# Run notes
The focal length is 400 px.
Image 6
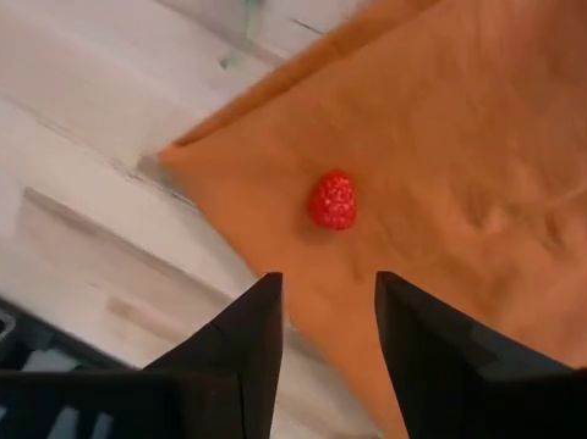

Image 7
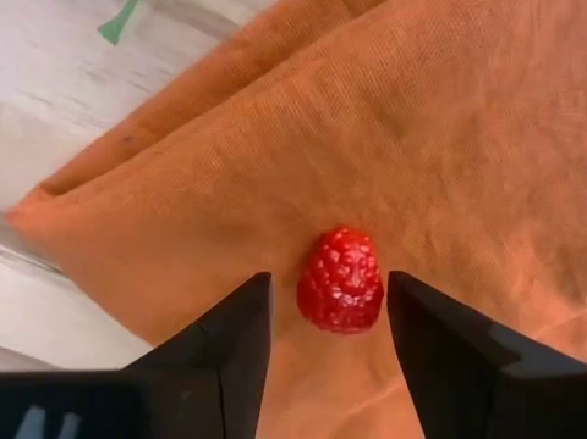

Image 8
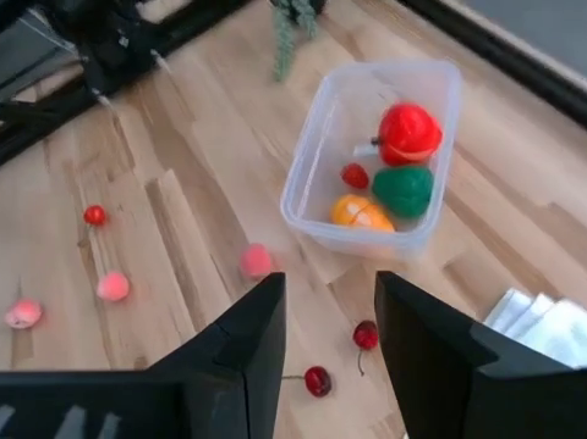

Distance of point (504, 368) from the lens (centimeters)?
5.7

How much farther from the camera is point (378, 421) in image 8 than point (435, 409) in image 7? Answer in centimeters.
22.5

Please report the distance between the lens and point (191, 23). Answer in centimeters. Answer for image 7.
9.0

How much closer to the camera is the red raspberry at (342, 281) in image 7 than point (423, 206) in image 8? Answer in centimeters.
24.2

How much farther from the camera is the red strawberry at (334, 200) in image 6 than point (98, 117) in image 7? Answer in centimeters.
8.3

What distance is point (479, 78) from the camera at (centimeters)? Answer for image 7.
8.5

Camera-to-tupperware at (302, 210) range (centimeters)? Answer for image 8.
33.6

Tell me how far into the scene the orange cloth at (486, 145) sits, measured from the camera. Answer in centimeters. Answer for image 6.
17.4

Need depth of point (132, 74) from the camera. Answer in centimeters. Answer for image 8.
60.6

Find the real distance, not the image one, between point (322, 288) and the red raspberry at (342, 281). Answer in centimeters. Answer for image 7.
0.5

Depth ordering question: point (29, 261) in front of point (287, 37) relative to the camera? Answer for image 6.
no

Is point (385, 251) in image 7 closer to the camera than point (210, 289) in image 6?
yes

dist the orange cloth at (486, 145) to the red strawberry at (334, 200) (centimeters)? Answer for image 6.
7.1

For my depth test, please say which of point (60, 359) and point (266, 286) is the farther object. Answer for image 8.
point (60, 359)

